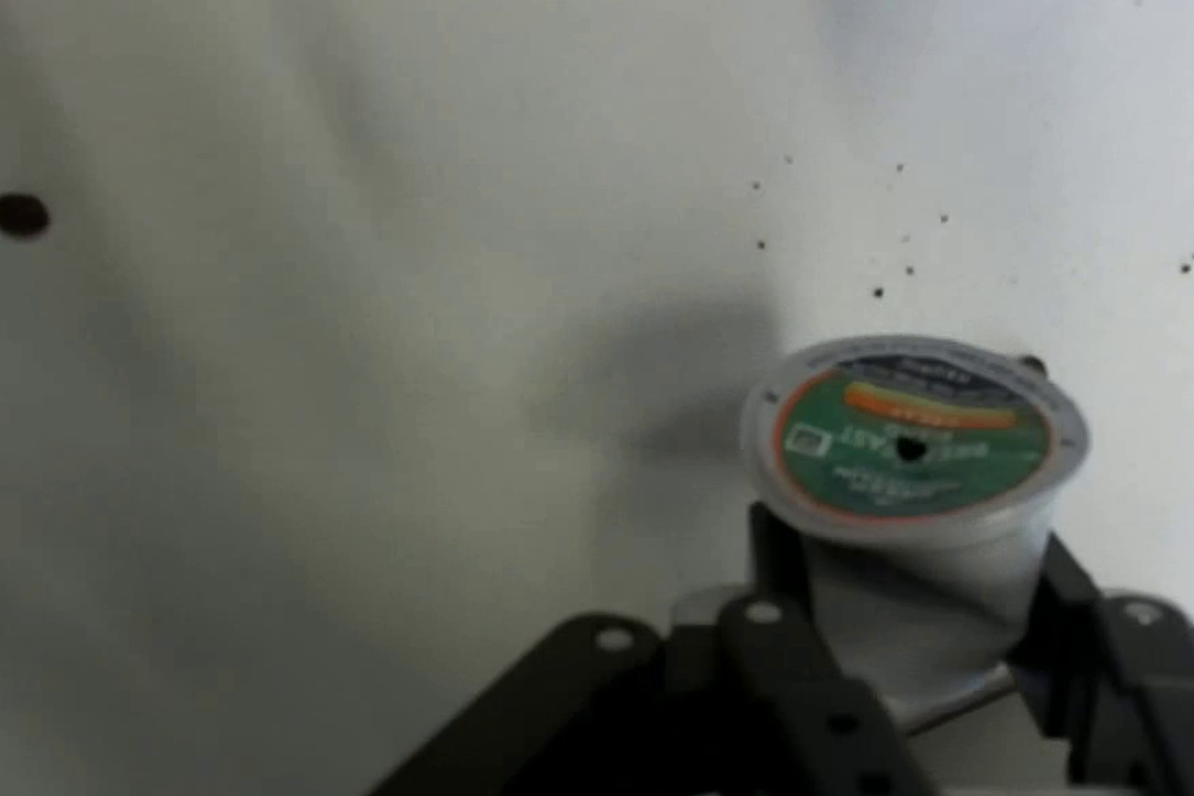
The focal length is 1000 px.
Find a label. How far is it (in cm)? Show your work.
Pixel: (909, 437)
Edges: (774, 436), (1050, 436)
Span in pixels = 1050 - 774 = 276 px
Real span ~ 4.0 cm
Distance = focal length * real span / span in pixels = 1000 * 4.0 / 276 = 14.5 cm
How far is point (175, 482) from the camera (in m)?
0.20
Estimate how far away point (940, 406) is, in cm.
15.2
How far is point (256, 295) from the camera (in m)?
0.19
